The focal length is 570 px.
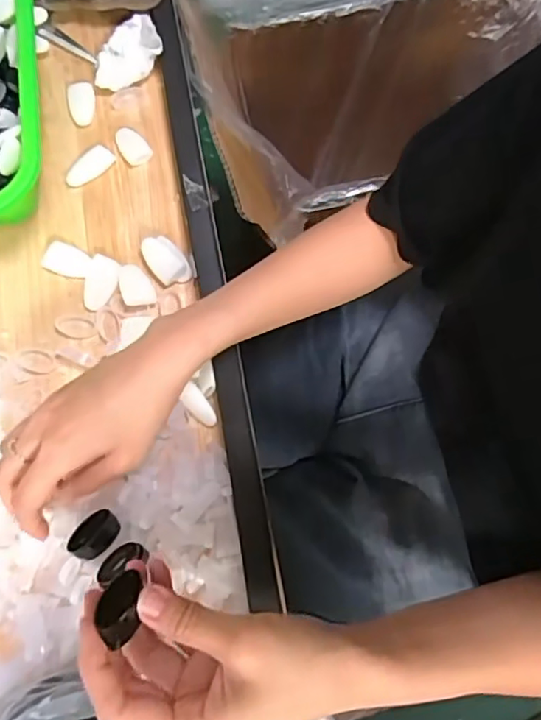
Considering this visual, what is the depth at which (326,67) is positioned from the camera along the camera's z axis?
2.323ft

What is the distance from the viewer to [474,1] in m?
0.652

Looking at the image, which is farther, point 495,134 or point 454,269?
point 454,269

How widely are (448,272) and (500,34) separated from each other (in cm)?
49.5

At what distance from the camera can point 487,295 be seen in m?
0.408

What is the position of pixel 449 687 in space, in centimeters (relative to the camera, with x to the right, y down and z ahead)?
(10.1, 17.8, 32.8)

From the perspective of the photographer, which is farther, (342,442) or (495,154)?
(342,442)

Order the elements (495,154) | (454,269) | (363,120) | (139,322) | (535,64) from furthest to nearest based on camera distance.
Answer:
(363,120)
(139,322)
(454,269)
(495,154)
(535,64)

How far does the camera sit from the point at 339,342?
0.536m

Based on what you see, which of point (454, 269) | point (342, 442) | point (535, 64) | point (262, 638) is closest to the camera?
point (262, 638)

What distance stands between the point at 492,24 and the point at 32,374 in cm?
69.2

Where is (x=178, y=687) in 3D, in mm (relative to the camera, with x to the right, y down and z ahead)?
(-44, 163, 310)

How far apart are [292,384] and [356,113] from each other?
0.477 metres

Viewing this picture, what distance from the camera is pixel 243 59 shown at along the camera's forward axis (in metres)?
0.673

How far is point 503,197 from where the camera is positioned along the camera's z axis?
37.3 centimetres

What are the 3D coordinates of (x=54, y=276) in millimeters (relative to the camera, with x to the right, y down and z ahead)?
(-180, -74, 483)

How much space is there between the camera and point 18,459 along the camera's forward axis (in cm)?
37.2

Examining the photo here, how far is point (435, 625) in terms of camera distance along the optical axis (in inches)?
13.37

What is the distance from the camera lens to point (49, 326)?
474 mm

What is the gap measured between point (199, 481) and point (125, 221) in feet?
0.772

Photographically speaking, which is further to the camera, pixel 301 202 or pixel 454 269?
pixel 301 202

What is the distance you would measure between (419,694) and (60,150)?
50.6cm

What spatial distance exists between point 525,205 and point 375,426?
0.736 feet
